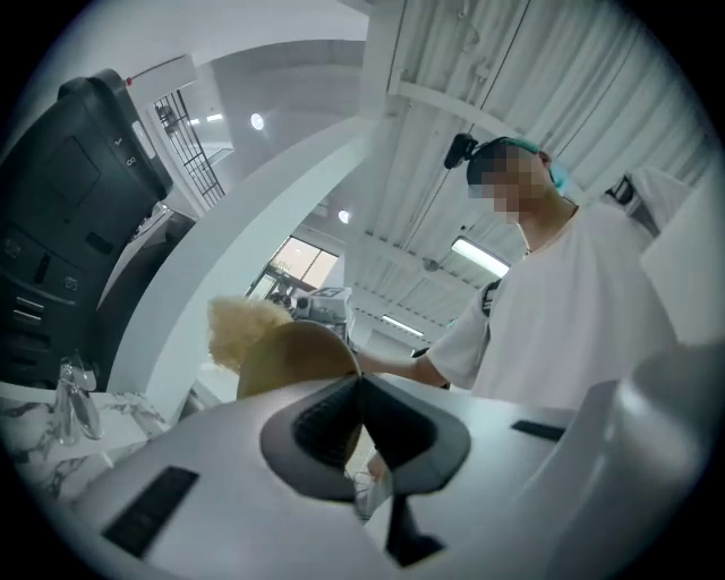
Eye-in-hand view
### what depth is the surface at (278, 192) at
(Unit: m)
0.53 m or so.

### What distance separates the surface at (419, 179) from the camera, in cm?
Estimated at 143 cm.

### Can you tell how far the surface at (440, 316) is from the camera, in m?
Depth: 3.43 m.

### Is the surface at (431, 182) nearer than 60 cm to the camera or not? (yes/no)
No

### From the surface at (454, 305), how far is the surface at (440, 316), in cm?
It's about 64 cm.

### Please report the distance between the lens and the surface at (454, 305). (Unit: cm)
Estimated at 286 cm.

